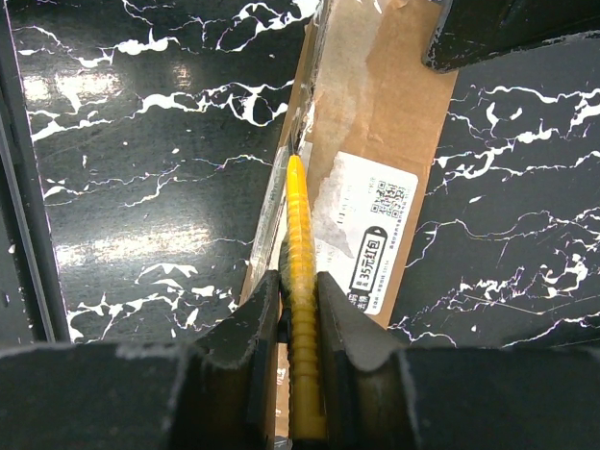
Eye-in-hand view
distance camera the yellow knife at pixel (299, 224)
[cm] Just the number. 14.3
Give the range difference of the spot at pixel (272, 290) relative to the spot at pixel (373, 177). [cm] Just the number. -7.0
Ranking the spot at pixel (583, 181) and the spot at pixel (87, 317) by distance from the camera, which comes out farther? spot at pixel (583, 181)
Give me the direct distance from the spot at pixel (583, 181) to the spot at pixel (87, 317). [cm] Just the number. 37.9
